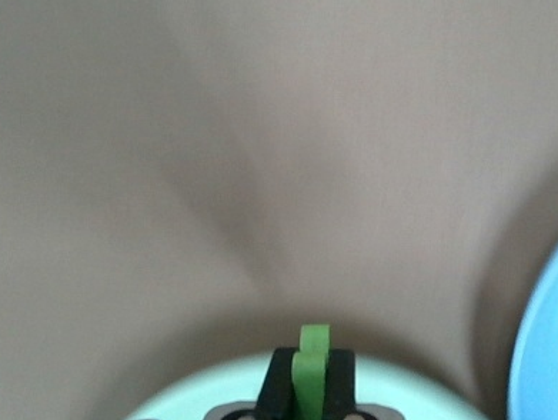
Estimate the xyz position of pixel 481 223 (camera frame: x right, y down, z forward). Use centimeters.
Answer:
(7.9, 0.5, 20.7)

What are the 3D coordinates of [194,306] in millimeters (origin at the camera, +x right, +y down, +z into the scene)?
(-33, 38, 229)

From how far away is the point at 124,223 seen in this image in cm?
22.4

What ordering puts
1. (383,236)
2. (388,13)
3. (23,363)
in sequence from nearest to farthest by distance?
(388,13)
(383,236)
(23,363)

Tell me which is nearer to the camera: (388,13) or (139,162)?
(388,13)

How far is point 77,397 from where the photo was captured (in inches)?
9.64

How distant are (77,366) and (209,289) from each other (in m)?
0.07

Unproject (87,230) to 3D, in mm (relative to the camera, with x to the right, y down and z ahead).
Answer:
(-74, 8, 226)

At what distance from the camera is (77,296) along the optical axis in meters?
0.23

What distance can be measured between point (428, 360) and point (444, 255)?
0.150 feet

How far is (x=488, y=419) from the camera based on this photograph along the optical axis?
226mm

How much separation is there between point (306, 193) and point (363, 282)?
0.04 meters

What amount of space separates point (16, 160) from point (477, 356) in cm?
19.7

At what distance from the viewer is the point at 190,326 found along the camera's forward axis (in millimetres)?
231

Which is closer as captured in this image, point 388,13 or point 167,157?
point 388,13

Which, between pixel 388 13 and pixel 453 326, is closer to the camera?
pixel 388 13

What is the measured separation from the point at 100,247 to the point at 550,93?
0.597 feet

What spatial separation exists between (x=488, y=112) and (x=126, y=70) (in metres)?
0.14

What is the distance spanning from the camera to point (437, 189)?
0.21m

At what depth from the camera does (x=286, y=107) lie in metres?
0.20

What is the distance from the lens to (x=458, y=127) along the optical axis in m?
0.20

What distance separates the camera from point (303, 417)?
0.457ft

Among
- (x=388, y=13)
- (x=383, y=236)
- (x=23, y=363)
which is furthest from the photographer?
(x=23, y=363)
